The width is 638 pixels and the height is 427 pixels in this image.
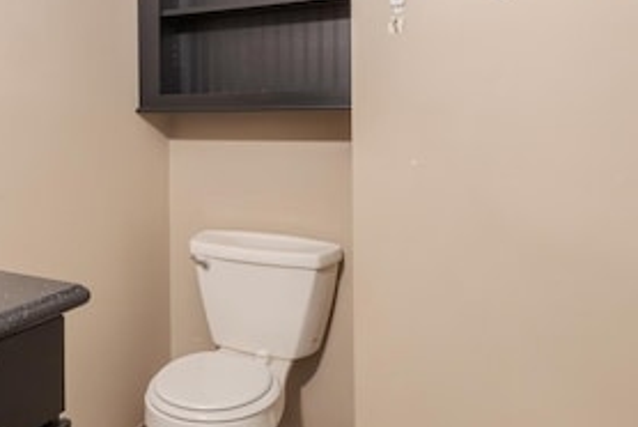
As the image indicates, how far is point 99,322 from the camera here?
6.72ft

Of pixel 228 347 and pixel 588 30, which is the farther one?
pixel 228 347

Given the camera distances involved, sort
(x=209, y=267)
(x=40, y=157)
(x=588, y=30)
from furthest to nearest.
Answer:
(x=209, y=267)
(x=40, y=157)
(x=588, y=30)

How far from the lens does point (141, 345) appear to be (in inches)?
90.2

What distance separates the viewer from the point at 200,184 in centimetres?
237

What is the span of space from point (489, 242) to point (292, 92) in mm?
750

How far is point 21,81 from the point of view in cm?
164

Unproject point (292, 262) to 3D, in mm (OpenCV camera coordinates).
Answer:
(-96, 144, 2029)

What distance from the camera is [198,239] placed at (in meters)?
2.15

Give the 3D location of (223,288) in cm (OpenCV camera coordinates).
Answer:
(-32, 24, 210)

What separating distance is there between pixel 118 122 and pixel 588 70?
1.38m

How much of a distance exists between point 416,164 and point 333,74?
2.38ft

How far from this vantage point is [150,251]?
2.32 meters

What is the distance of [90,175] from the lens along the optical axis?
1.97 metres

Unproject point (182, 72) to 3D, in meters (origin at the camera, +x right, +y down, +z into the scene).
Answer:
(-0.51, -0.53, 2.32)

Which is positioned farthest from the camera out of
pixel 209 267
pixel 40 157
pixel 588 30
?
pixel 209 267

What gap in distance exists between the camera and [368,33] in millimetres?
1571

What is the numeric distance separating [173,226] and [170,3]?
2.75 ft

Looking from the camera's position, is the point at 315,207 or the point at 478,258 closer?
the point at 478,258

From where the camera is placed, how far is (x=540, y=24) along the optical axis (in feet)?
4.80

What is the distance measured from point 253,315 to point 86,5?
1.12 metres

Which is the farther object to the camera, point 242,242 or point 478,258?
point 242,242

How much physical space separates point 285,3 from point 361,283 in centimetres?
91
